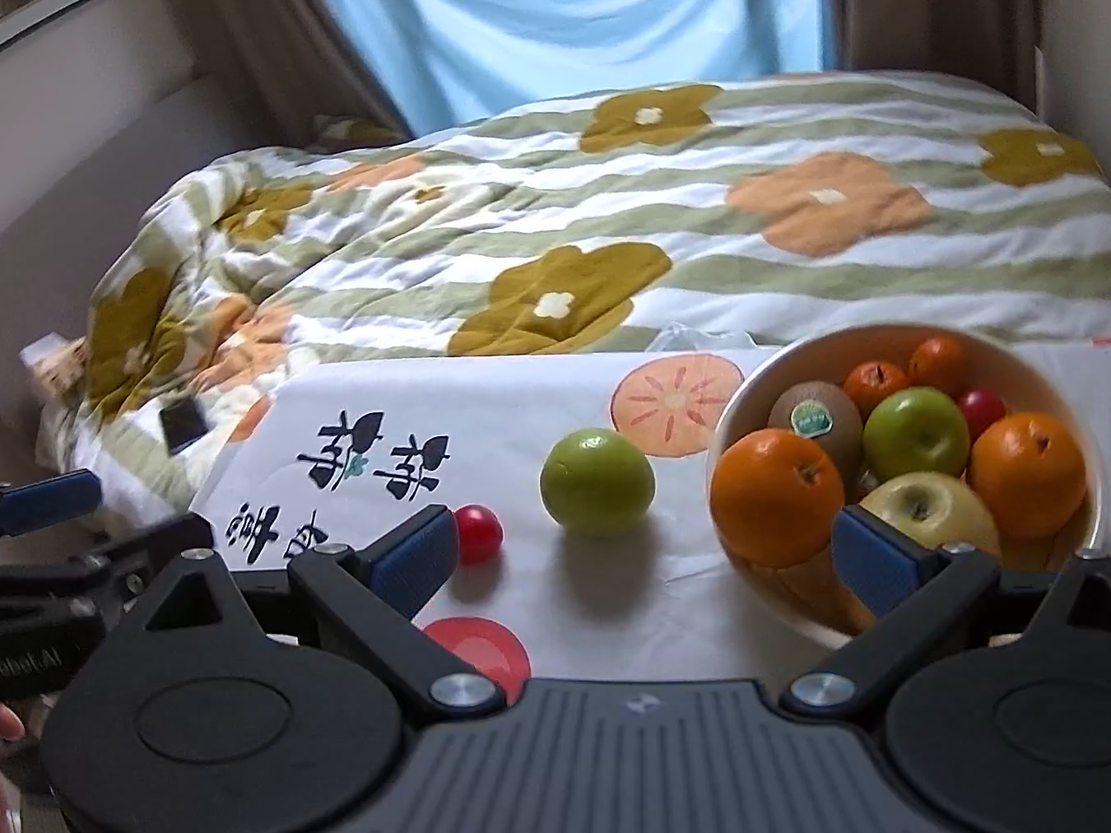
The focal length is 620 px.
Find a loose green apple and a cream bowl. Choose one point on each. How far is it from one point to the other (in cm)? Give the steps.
Loose green apple: pixel (597, 483), depth ≈ 28.6 cm
Cream bowl: pixel (736, 405), depth ≈ 31.2 cm
Offset in the image plane ≈ 7.8 cm
Depth offset = 31.2 - 28.6 = 2.6 cm
Total distance = √(offset in the image plane² + depth offset²) = √(7.8² + 2.6²) = 8.2 cm
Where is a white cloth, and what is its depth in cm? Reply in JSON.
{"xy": [369, 397], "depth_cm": 43.0}
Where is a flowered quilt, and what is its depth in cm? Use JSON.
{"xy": [715, 207], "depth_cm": 85.9}
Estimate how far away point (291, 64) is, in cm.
141.0
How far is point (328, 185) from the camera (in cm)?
118.5
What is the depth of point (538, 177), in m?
1.08
